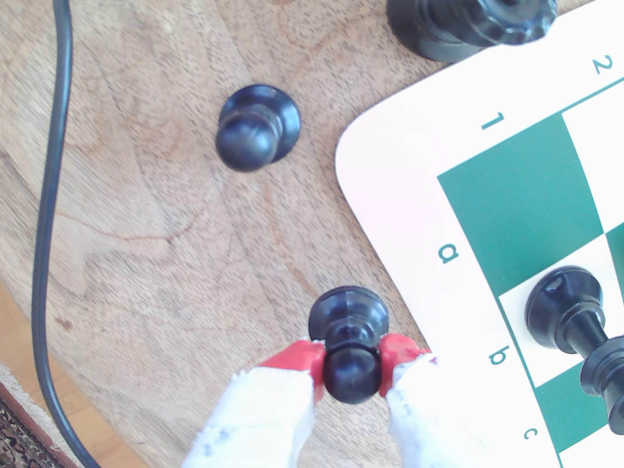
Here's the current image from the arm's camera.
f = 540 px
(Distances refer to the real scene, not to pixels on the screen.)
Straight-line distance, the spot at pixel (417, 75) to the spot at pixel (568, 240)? 5.8cm
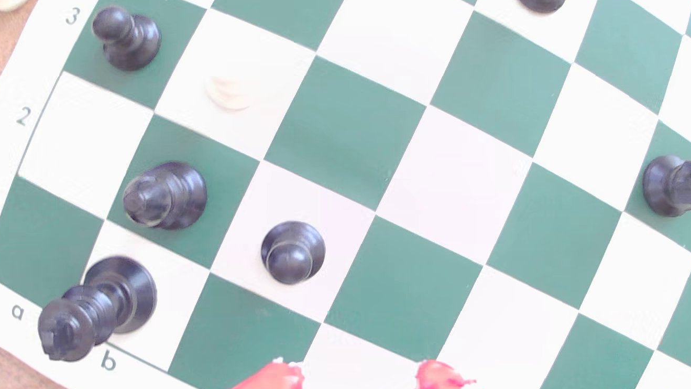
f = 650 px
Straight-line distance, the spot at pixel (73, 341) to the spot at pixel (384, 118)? 10.6cm
